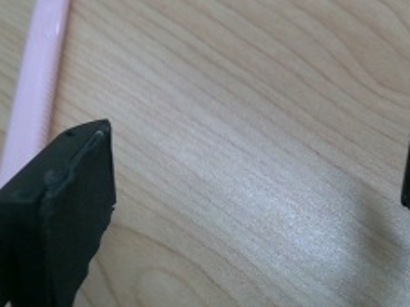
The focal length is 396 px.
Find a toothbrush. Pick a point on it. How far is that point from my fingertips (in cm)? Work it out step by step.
Where the fingertips would meet: pixel (255, 142), depth ≈ 11.2 cm
Toothbrush: pixel (40, 57), depth ≈ 14.5 cm
Forward = object depth - fingertip depth = 14.5 - 11.2 = 3.3 cm
Right of the fingertips ≈ -7.6 cm
Down from the fingertips ≈ -2.9 cm
Distance = √(forward² + right² + down²) = √(3.3² + (-7.6)² + (-2.9)²) = 8.8 cm
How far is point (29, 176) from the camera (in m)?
0.067
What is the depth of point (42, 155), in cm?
7.5
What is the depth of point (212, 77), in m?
0.139
